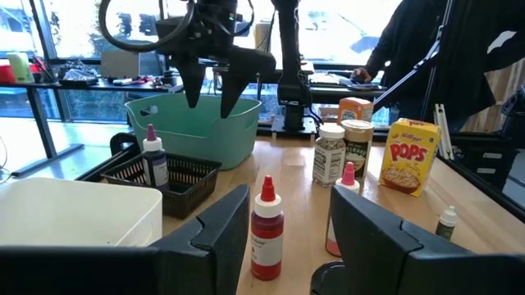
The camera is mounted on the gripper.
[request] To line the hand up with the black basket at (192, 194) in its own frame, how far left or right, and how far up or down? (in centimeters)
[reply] 11.6 left / 13.6 down
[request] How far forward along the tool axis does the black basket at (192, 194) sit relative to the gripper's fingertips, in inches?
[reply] 9.5
